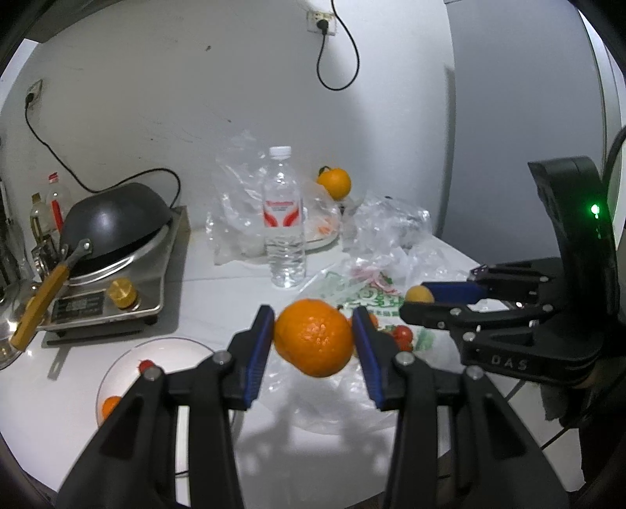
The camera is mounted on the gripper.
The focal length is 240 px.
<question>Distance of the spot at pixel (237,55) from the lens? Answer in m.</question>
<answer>0.467 meters.</answer>
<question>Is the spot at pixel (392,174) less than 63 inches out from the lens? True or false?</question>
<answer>true</answer>
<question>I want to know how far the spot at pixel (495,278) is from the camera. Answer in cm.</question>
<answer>About 13.9 centimeters.</answer>
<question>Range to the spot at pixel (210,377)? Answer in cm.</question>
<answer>It's about 6.5 centimeters away.</answer>
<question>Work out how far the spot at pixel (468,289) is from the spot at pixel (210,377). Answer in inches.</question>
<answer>The distance is about 6.9 inches.</answer>
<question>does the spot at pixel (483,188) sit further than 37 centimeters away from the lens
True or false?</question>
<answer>true</answer>
